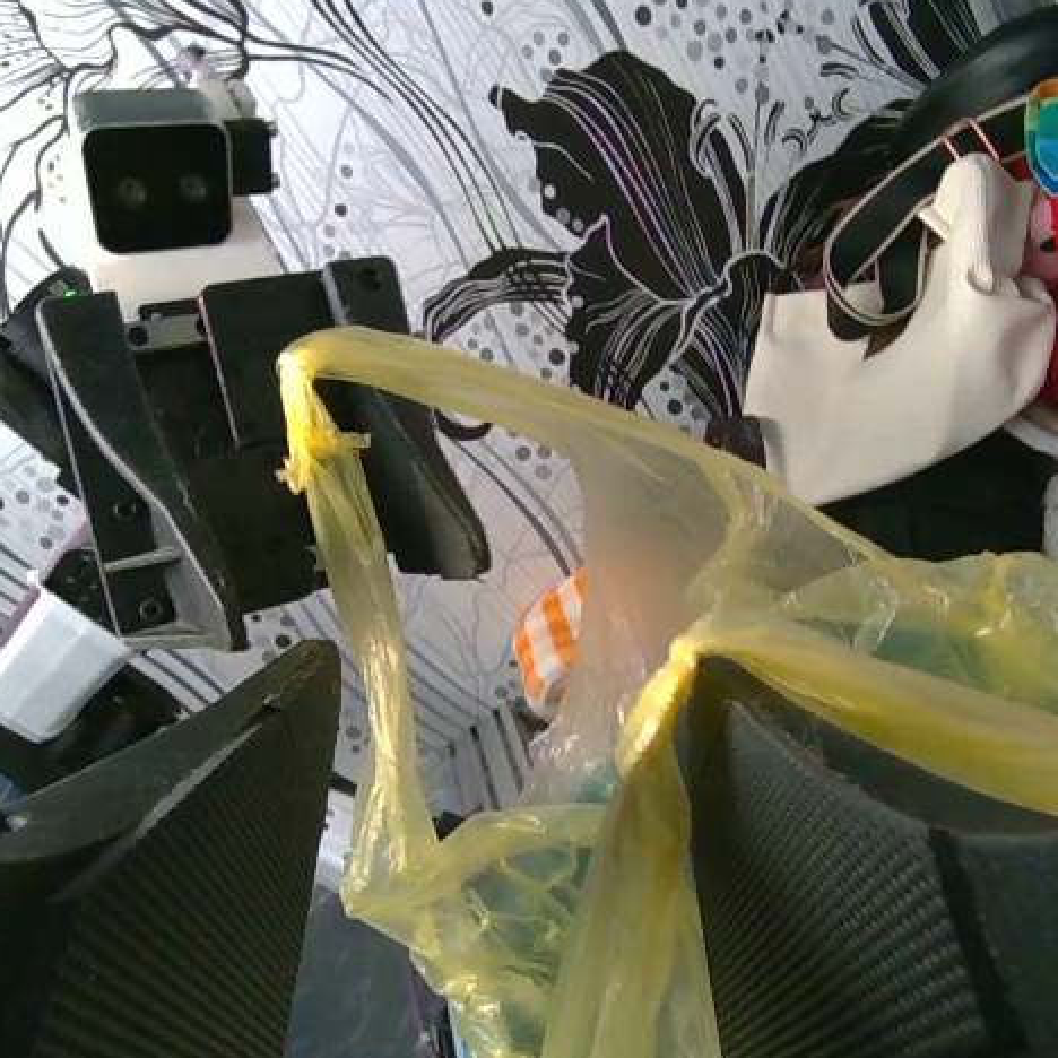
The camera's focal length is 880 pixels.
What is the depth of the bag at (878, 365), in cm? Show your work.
True span ≈ 23.6 cm
Endpoints: (765, 448), (1020, 264)
Apparent span = sqrt((1020 - 765)^2 + (448 - 264)^2) = 314 px
Depth = focal length * true span / apparent span = 880 * 23.6 / 314 = 66.1 cm
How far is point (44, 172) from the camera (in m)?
0.660
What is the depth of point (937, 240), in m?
0.675
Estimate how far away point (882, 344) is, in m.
0.706
